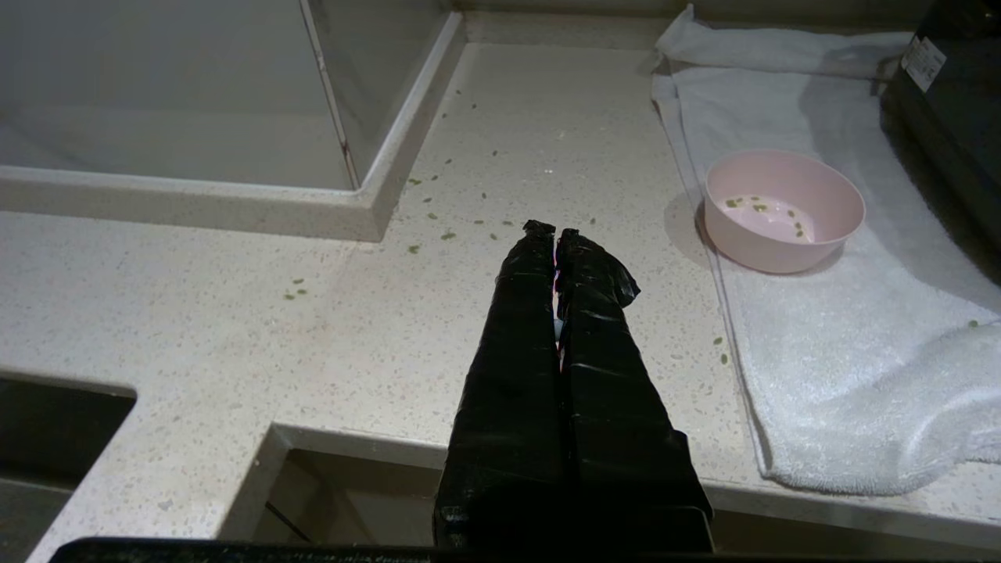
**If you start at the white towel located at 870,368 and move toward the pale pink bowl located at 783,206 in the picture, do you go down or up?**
up

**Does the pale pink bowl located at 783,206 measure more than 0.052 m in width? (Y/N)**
Y.

